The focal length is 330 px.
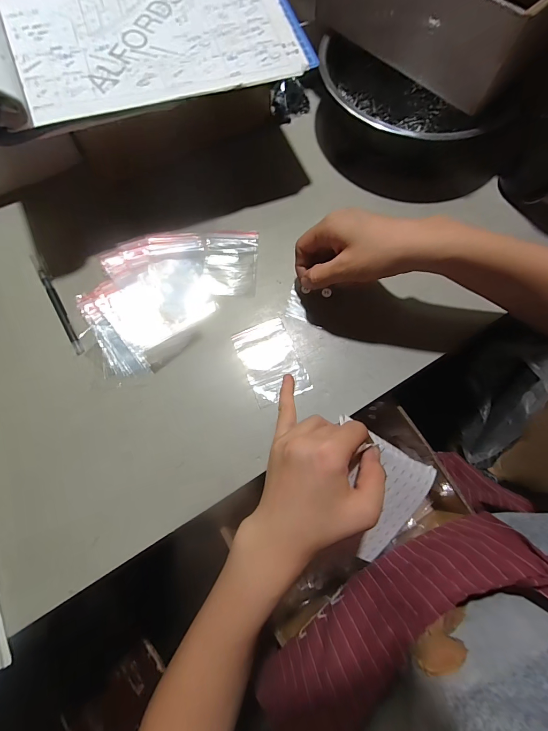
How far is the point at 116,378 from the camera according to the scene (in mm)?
345

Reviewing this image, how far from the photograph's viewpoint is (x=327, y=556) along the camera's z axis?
411 mm

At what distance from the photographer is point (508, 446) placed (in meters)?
0.71

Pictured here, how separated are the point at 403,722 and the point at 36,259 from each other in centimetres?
52.4

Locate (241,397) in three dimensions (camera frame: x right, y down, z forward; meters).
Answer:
(-0.034, 0.034, 0.348)

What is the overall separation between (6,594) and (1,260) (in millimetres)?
349

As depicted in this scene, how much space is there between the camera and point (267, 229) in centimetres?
41.2

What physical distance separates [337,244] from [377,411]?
22.5cm

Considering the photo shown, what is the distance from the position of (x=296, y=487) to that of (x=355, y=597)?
133 mm

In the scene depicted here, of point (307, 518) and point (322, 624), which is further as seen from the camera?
point (322, 624)

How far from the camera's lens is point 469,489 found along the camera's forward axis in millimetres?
423

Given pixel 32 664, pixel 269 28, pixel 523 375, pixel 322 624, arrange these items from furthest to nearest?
pixel 32 664 > pixel 523 375 > pixel 269 28 > pixel 322 624

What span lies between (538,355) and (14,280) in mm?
861

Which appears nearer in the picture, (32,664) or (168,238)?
(168,238)

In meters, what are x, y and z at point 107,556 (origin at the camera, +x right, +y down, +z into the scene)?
(-0.152, 0.175, 0.301)

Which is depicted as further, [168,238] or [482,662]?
[168,238]

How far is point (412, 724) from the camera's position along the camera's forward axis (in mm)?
190

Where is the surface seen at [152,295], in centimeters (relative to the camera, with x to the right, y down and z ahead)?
(-13.4, -7.7, 36.1)

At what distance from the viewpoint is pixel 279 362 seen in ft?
1.17

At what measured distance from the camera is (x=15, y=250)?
1.285 ft

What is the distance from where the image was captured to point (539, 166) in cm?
39.8

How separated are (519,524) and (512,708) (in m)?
0.16

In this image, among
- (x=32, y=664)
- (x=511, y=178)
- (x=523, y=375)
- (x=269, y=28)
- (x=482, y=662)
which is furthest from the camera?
(x=32, y=664)
